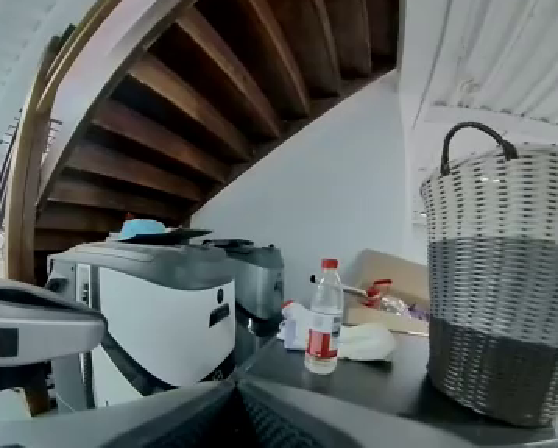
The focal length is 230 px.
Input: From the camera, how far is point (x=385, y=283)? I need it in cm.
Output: 111 cm
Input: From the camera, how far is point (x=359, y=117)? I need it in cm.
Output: 174 cm
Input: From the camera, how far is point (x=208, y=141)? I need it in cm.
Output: 153 cm
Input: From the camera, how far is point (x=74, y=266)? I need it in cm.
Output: 55 cm
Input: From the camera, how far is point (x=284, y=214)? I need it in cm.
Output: 182 cm
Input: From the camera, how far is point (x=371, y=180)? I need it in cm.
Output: 171 cm
